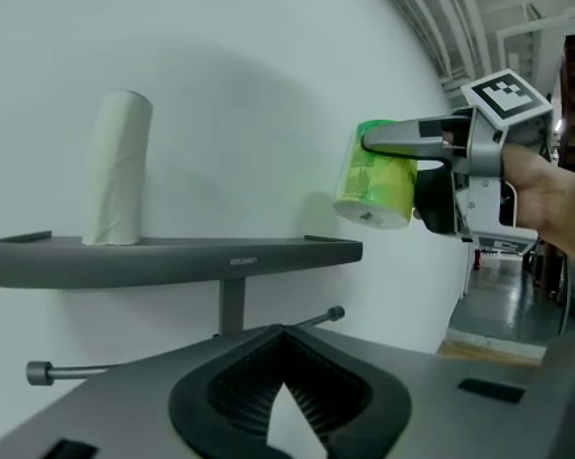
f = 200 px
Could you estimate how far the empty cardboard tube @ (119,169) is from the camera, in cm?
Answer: approx. 9.5 centimetres
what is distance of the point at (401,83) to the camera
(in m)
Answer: approx. 0.510 metres
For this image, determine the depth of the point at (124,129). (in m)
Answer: approx. 0.093 metres
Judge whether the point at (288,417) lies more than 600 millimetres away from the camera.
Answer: no
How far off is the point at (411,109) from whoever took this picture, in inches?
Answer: approx. 21.3 inches
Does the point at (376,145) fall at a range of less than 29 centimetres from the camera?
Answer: yes
